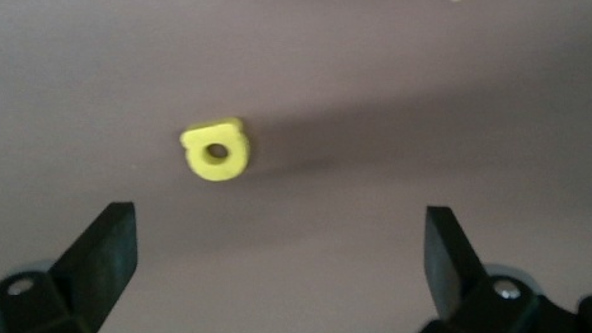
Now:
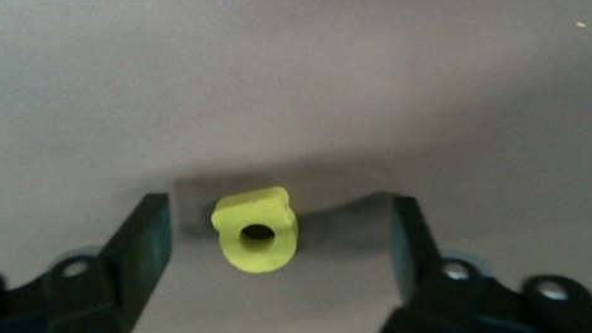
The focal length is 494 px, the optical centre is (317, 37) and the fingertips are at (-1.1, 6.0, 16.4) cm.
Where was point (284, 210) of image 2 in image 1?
[240, 135]
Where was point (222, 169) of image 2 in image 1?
[196, 105]
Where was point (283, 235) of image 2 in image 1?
[238, 152]
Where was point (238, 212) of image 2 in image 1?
[201, 135]
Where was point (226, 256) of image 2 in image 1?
[191, 166]
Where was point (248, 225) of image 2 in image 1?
[209, 144]
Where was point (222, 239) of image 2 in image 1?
[188, 154]
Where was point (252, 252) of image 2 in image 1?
[211, 164]
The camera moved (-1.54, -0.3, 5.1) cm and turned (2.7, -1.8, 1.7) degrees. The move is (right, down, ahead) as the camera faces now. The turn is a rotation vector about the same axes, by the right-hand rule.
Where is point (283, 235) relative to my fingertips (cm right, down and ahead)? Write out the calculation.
In image 1: (238, 152)
Lens distortion: small
Corrected for the turn = (238, 152) rotated by (-2.7, 1.8, -1.7) degrees = (257, 178)
Disparity in y = 178 - 235 = -57 px
Pixels from centre = 178 - 37 = 141 px
Depth = (focal length * move down - pixels from centre * move ahead) / disparity = (494 * (-0.3) - 141 * 5.1) / (-57) = (-148.2 - 719.1) / (-57) = -867.3 / (-57) = 15.2 cm
Right of the camera = (x - centre x) * depth / focal length = (283 - 317) * 15.2 / 494 = -1.0 cm
Down from the camera = (y - centre y) * depth / focal length = (235 - 37) * 15.2 / 494 = 6.1 cm
Offset = (right, down, depth) - fingertips = (-1.0, 6.1, 15.2) - (-1.1, 6.0, 16.4) = (0.1, 0.1, -1.2) cm
Would closing now pinch that exact spot? yes
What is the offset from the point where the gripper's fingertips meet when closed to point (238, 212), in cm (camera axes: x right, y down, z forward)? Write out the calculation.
In image 1: (201, 135)
Lens distortion: small
Corrected for the turn = (201, 135) rotated by (-2.7, 1.8, -1.7) degrees = (219, 162)
Disparity in y = 162 - 212 = -50 px
Pixels from centre = 162 - 37 = 125 px
Depth = (focal length * move down - pixels from centre * move ahead) / disparity = (494 * (-0.3) - 125 * 5.1) / (-50) = (-148.2 - 637.5) / (-50) = -785.7 / (-50) = 15.7 cm
Right of the camera = (x - centre x) * depth / focal length = (238 - 317) * 15.7 / 494 = -2.5 cm
Down from the camera = (y - centre y) * depth / focal length = (212 - 37) * 15.7 / 494 = 5.6 cm
Offset = (right, down, depth) - fingertips = (-2.5, 5.6, 15.7) - (-1.1, 6.0, 16.4) = (-1.4, -0.4, -0.7) cm
Would closing now pinch that exact spot? yes
